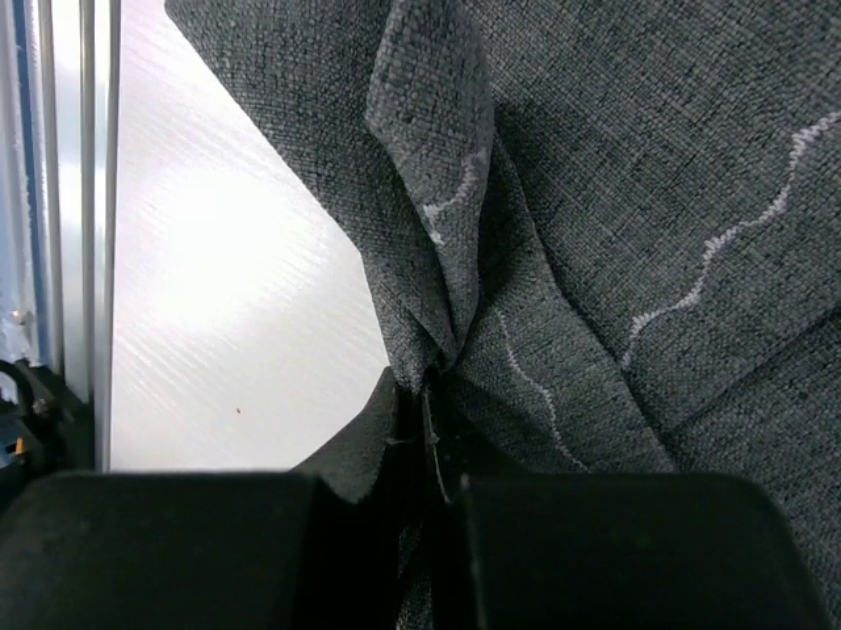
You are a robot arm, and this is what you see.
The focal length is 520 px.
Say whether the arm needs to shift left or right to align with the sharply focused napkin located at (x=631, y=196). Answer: Right.
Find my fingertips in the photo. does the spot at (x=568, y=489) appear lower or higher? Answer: Lower.
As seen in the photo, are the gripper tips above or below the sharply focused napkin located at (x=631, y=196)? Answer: Below.
